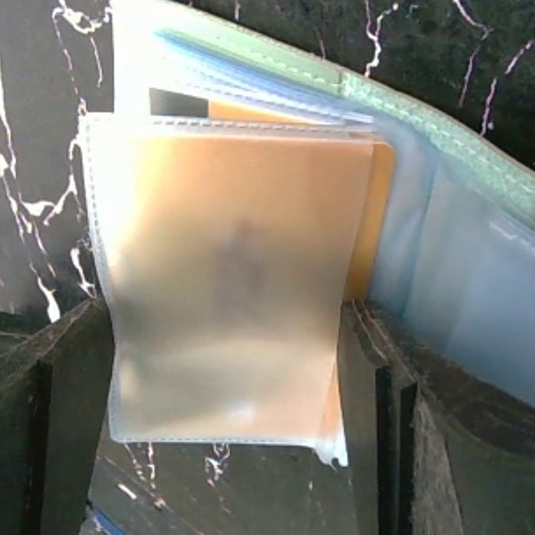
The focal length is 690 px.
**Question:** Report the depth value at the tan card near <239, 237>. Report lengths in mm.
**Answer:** 132 mm

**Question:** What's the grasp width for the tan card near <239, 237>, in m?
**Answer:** 0.050 m

